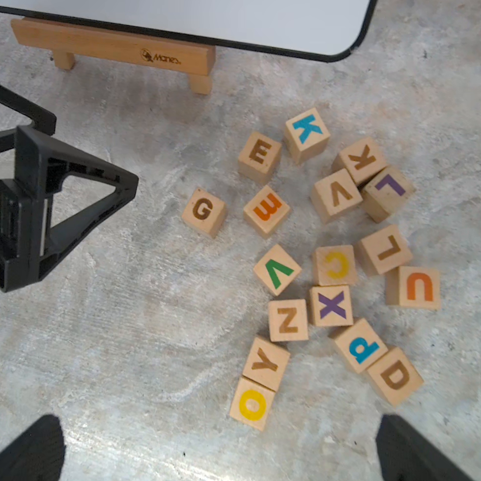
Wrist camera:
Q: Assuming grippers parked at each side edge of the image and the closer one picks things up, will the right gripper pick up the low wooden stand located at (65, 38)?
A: No
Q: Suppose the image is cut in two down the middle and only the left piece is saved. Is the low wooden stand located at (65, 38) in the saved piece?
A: Yes
